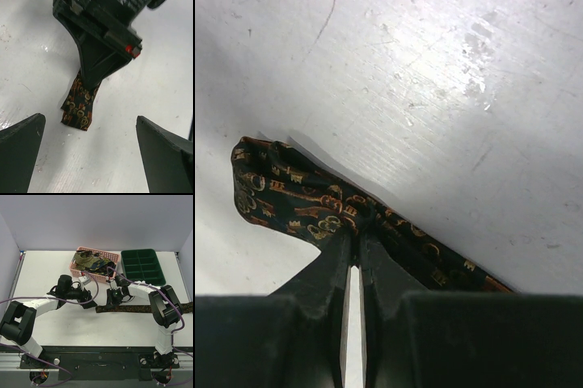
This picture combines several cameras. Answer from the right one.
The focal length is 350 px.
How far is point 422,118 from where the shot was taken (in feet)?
0.379

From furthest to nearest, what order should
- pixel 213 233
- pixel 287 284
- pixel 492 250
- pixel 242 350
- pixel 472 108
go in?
pixel 213 233, pixel 492 250, pixel 472 108, pixel 287 284, pixel 242 350

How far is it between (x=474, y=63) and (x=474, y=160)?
0.030m

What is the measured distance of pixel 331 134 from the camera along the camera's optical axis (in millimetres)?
137

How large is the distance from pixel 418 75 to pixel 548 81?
0.120ft

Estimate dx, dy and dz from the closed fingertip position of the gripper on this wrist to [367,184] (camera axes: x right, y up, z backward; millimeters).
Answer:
(6, 22, 9)

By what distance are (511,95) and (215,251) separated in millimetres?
220

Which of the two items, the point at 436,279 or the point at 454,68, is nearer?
the point at 454,68

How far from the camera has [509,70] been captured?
9.7 centimetres

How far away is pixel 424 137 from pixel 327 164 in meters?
0.046

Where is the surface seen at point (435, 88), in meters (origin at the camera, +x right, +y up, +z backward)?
(0.014, 0.032, -0.109)

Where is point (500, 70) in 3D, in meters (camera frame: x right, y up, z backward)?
(0.030, 0.034, -0.098)

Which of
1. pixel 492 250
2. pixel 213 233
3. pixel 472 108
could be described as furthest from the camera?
pixel 213 233

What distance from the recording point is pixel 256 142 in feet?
0.490

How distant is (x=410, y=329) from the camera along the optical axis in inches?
1.52

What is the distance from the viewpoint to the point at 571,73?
9.1cm

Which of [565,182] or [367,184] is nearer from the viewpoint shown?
[565,182]

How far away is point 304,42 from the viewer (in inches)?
4.82

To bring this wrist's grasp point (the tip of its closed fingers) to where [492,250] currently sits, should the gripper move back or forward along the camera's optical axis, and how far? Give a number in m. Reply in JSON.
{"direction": "back", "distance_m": 0.022}

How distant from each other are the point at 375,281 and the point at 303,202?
6.6cm

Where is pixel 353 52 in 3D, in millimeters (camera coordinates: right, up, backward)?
(-12, 47, -116)

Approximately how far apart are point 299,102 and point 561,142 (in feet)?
0.305

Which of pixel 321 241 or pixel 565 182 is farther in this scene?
pixel 321 241

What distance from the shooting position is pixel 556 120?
0.097 metres

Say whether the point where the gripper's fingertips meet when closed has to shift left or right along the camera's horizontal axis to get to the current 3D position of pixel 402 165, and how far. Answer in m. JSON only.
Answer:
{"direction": "right", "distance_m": 0.019}

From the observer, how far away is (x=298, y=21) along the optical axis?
12.0cm

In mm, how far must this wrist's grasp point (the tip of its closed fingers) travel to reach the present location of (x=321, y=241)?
16
